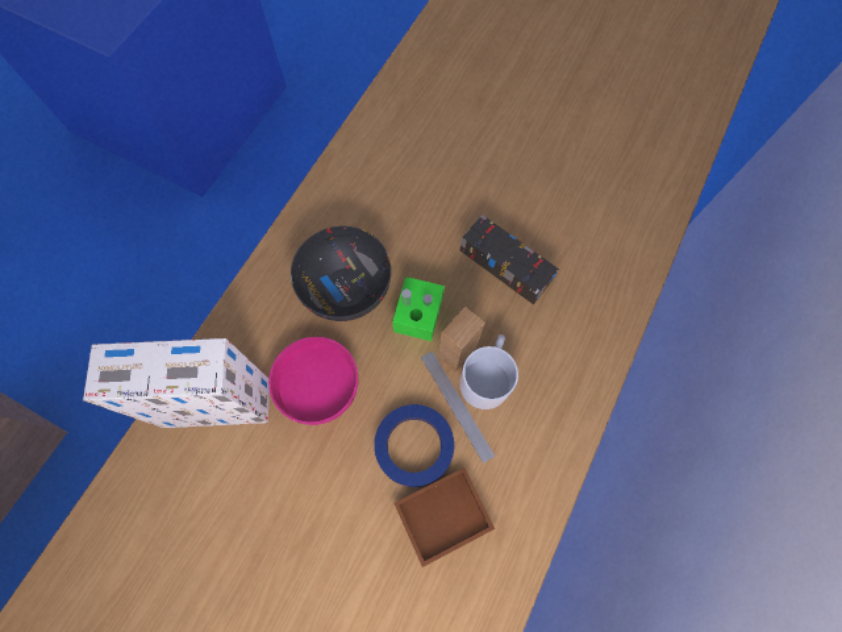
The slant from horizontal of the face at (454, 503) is 0°.
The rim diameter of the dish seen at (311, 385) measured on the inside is 12.1 cm.
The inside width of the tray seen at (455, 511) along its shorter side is 7.7 cm.
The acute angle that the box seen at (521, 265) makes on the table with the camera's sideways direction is 40°.
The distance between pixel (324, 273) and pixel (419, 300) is 16.7 cm.
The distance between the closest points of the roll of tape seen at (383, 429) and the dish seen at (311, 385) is 5.1 cm.
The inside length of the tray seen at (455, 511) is 9.7 cm.
